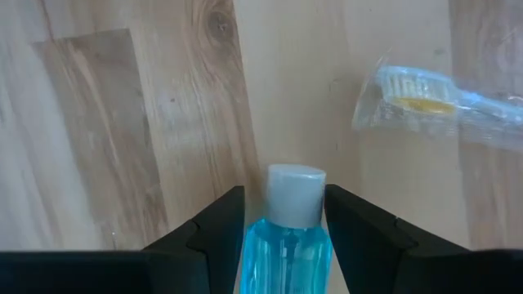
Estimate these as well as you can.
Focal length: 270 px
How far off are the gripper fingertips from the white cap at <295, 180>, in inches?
0.4 in, roughly.
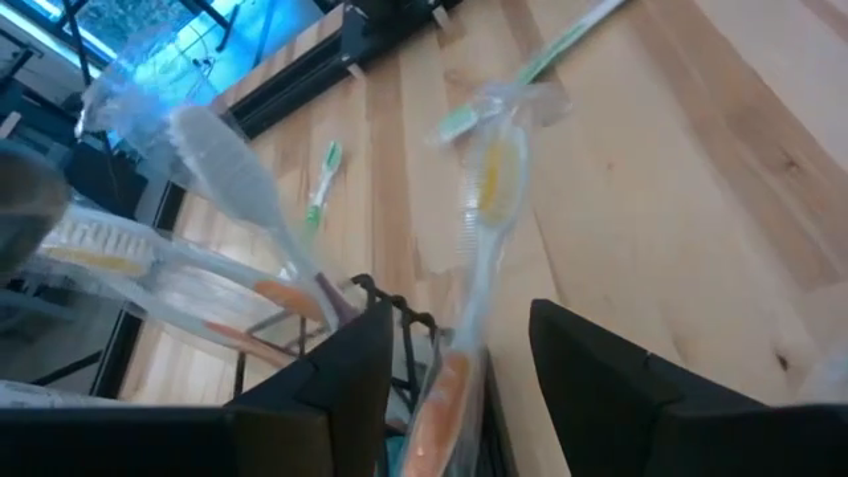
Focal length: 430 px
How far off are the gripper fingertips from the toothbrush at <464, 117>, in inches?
10.0 in, roughly.
